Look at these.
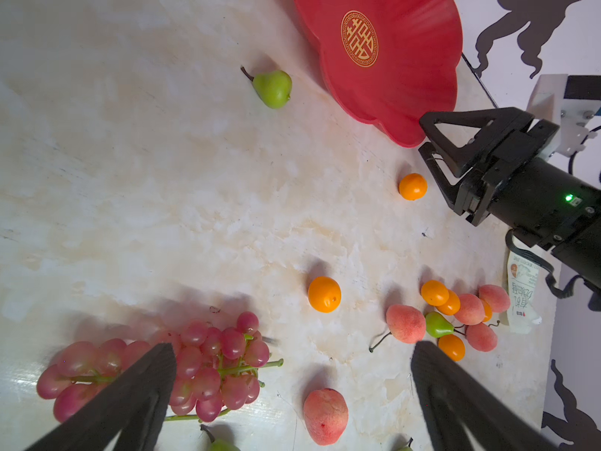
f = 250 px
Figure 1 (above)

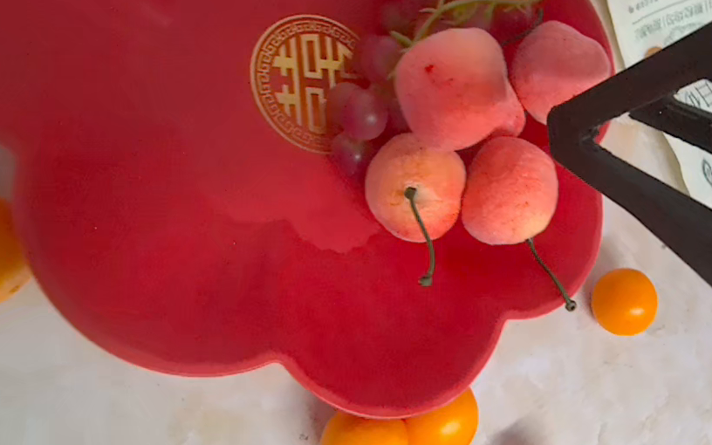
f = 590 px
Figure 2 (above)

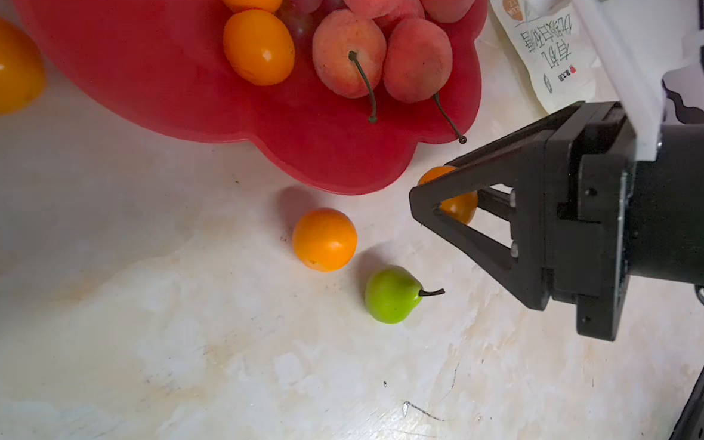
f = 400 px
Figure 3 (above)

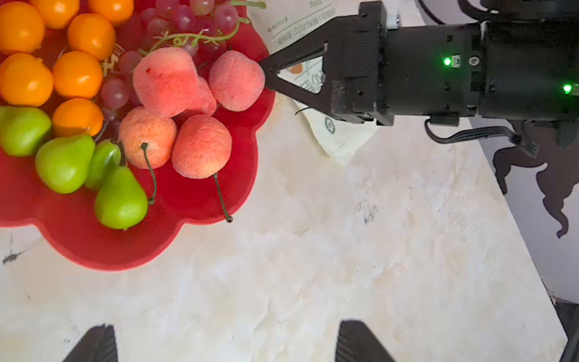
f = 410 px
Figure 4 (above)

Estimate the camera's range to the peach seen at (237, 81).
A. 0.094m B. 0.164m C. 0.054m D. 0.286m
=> D.
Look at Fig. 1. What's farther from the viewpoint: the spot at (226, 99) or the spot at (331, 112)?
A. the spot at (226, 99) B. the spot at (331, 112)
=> B.
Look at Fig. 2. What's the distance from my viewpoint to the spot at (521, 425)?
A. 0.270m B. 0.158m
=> A.
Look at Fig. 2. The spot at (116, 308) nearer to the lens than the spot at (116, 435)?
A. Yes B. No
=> A.
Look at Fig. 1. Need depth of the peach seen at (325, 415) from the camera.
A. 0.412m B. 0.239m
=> B.
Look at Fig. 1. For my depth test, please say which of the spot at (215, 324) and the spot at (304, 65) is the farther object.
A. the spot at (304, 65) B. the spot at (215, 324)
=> A.
